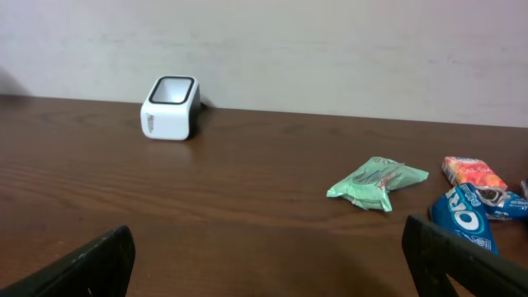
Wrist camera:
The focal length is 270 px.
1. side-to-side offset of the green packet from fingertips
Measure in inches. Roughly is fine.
6 inches to the right
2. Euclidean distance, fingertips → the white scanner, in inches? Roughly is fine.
16 inches
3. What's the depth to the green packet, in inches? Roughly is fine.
14 inches
